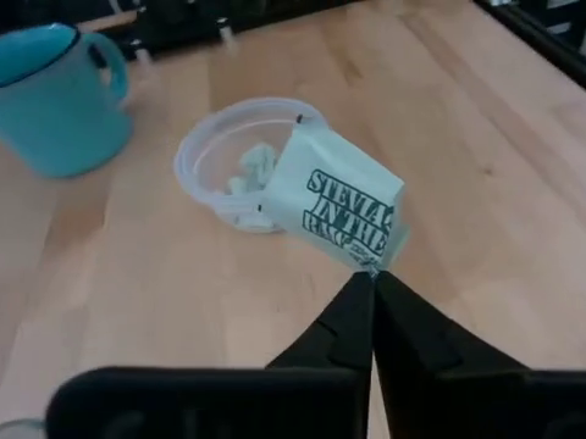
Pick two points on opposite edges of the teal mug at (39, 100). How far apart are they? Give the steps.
True size ≈ 12.9 cm
Edges: (4, 141), (98, 34)
Apparent size = sqrt((98 - 4)^2 + (141 - 34)^2) = 142 px
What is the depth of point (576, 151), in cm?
29.6
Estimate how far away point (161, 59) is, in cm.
49.2
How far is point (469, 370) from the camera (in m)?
0.058
